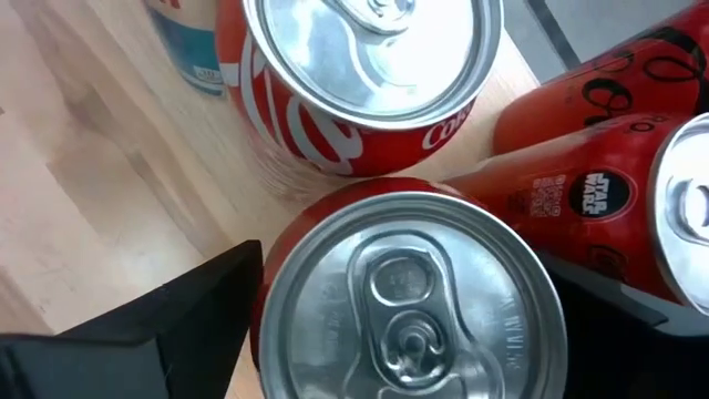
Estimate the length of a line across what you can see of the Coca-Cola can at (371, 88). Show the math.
Real size ~ 5.3 cm
Edge pixels: (228, 88), (480, 88)
Apparent size = 480 - 228 = 252 px
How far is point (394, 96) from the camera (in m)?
0.066
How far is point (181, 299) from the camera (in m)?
0.068
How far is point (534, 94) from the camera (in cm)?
18.5
